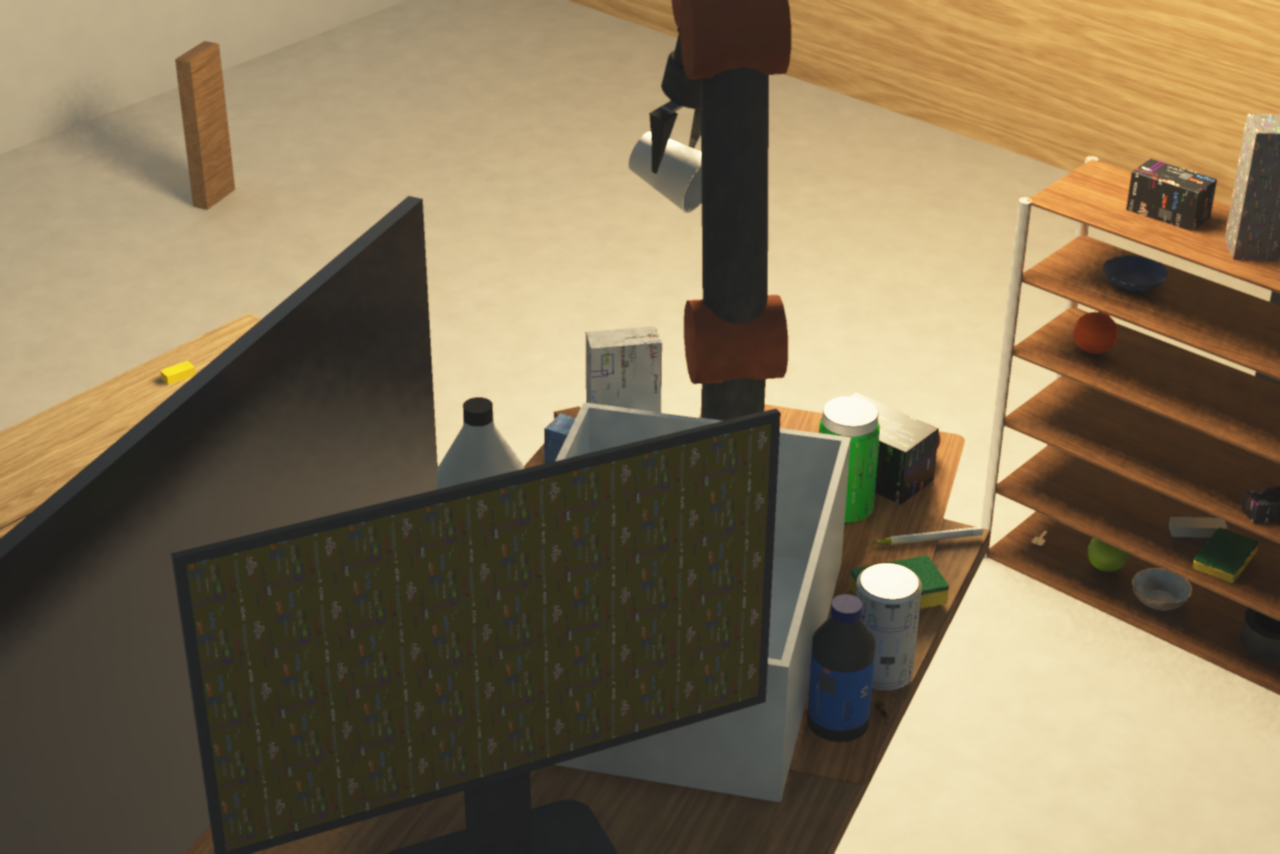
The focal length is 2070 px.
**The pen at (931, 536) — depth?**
roughly 7.8ft

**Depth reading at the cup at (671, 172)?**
roughly 9.0ft

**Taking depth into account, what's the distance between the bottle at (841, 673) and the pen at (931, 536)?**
roughly 1.2ft

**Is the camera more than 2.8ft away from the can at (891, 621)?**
yes

